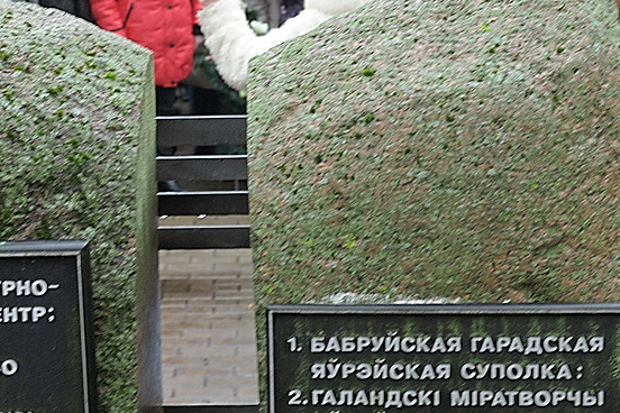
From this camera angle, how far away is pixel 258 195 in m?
2.96

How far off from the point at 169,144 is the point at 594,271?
1.16m

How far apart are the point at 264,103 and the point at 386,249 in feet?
1.47

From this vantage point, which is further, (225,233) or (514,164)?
(225,233)

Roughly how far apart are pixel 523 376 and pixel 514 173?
442 mm

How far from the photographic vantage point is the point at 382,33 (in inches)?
123

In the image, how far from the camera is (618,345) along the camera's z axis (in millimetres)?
2936

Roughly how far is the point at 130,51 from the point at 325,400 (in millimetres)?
957

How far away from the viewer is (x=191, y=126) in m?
3.48

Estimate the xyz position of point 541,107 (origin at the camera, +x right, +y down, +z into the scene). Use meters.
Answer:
(0.50, -0.22, 2.95)

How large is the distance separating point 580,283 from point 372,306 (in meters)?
0.46

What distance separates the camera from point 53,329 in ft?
9.43

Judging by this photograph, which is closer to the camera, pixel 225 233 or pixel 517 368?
pixel 517 368

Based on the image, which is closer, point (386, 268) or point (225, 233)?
point (386, 268)

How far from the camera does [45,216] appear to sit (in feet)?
9.52

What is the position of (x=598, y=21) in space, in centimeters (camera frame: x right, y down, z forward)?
(65, -42, 308)

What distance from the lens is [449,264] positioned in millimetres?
2951

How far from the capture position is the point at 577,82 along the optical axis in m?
2.98

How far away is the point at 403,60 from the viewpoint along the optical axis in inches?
120

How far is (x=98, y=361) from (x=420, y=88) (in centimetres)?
94

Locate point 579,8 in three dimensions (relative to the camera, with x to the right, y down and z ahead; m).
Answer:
(0.61, -0.45, 3.09)
